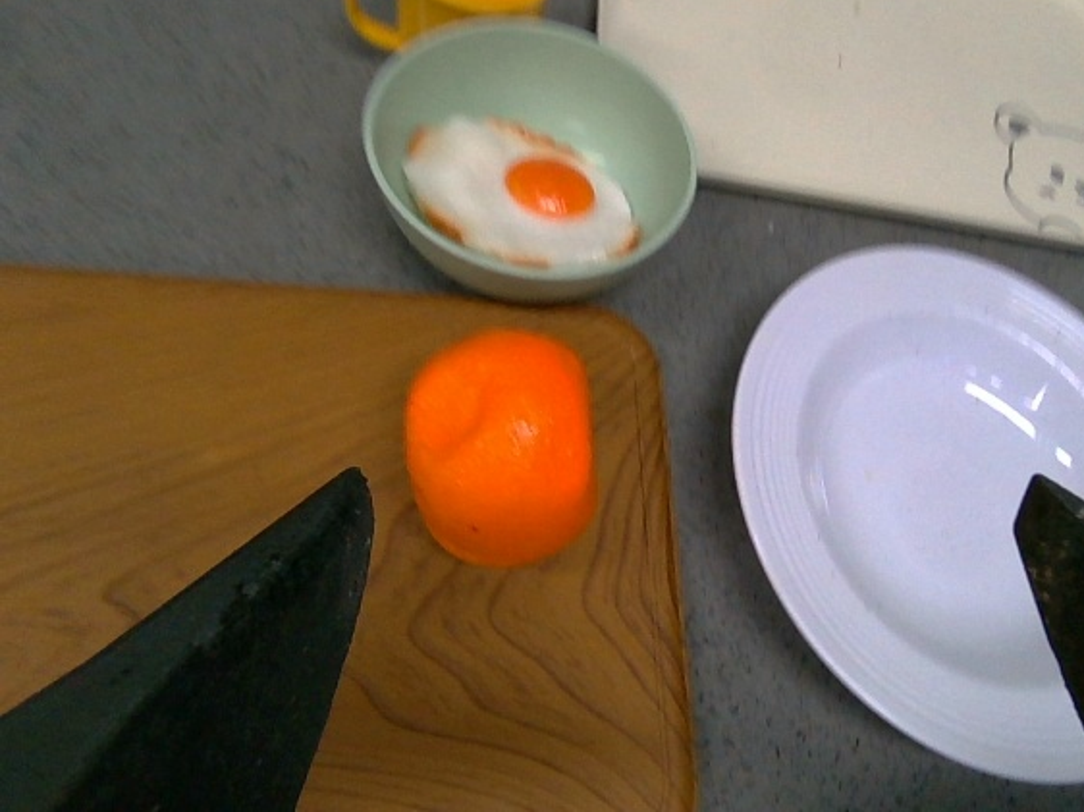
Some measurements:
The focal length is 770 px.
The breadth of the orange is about 5 cm.
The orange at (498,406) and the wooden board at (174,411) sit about 13 cm from each other.
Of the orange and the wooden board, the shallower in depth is the orange.
